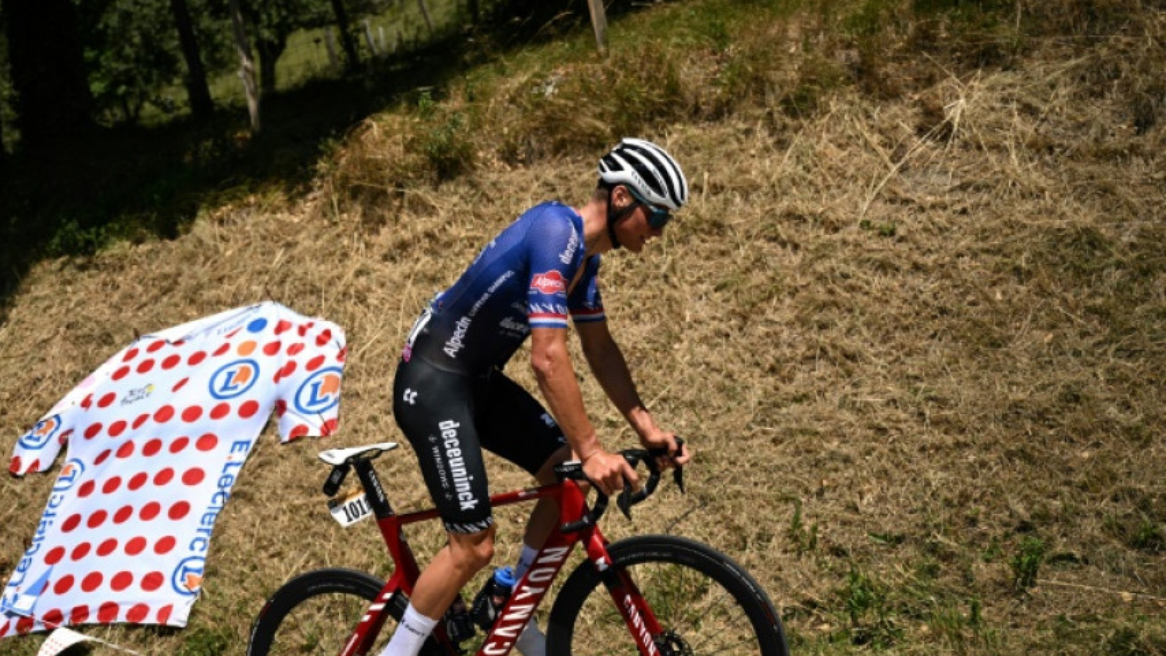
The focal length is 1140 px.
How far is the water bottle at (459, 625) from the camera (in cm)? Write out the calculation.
Edge pixels: (458, 595), (458, 649)
Real span ≈ 24.0 cm
Span in pixels = 649 - 595 = 54 px
Distance from the camera = focal length · real span / span in pixels = 1140 · 24.0 / 54 = 506.7 cm
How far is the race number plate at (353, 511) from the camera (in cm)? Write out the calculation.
Edge pixels: (331, 517), (368, 501)
Real span ≈ 17.7 cm
Span in pixels = √((368 - 331)² + (517 - 501)²) = 40 px
Distance from the camera = focal length · real span / span in pixels = 1140 · 17.7 / 40 = 504.4 cm
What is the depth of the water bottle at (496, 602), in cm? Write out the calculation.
Edge pixels: (511, 567), (475, 625)
Real span ≈ 30.0 cm
Span in pixels = √((511 - 475)² + (625 - 567)²) = 68 px
Distance from the camera = focal length · real span / span in pixels = 1140 · 30.0 / 68 = 502.9 cm
